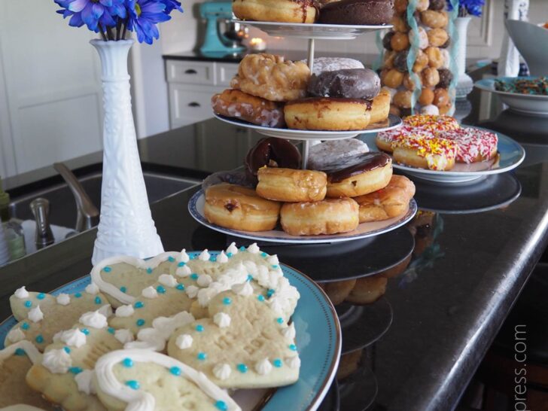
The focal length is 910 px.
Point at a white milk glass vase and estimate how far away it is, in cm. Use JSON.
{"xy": [122, 166], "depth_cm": 98.0}
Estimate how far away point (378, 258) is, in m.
1.078
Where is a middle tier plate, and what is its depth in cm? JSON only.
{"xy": [303, 239], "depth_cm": 105.9}
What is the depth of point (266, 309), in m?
0.809
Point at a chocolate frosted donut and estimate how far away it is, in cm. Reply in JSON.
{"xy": [345, 84], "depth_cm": 105.2}
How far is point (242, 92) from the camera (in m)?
1.093
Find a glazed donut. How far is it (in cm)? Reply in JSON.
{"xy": [327, 114], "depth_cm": 103.2}
